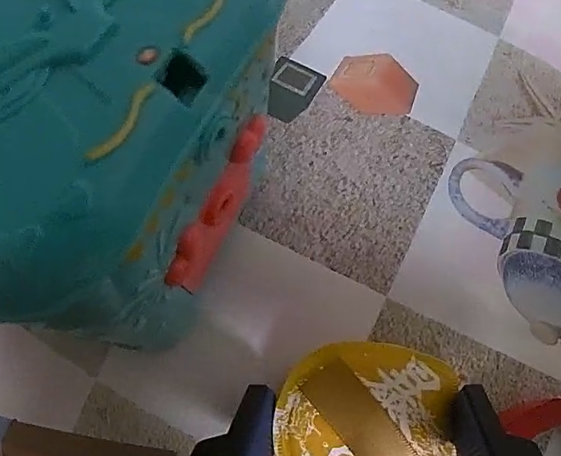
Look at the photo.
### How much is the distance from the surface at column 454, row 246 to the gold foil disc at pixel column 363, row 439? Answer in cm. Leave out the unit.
6.8

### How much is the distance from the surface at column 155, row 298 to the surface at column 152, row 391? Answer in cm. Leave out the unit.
5.0

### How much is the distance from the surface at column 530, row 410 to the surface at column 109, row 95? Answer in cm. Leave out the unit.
12.2

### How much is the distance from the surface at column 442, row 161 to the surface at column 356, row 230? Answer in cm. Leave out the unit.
3.9

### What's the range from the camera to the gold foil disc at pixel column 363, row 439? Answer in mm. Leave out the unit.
106

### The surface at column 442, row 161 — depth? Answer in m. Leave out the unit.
0.153

